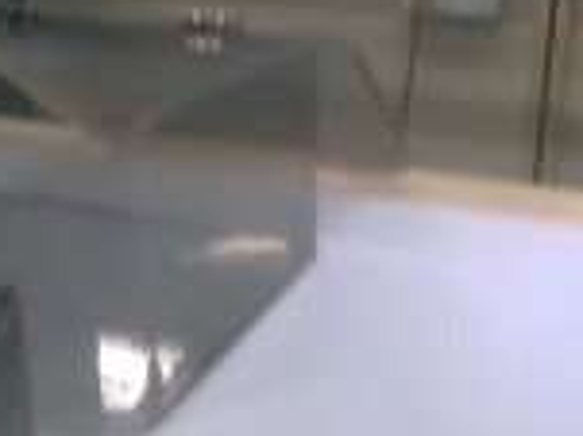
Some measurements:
At what distance from the camera does the spot at x=245, y=306 appear? A rough figure will do. Use a full sentence. The z-distance from the camera to the spot at x=245, y=306 is 316 mm.
Given the spot at x=175, y=171 and the spot at x=67, y=25, return the one farther from the camera. Use a full sentence. For the spot at x=175, y=171 versus the spot at x=67, y=25, the deeper object is the spot at x=67, y=25.
Estimate depth: the spot at x=13, y=67. A rough figure will do. Use a full sentence. The distance from the camera to the spot at x=13, y=67 is 438 mm.
Straight-line distance, the spot at x=245, y=383 to the spot at x=67, y=25? A rough figure will do. Use a full sentence. Going straight from the spot at x=245, y=383 to the spot at x=67, y=25 covers 215 mm.
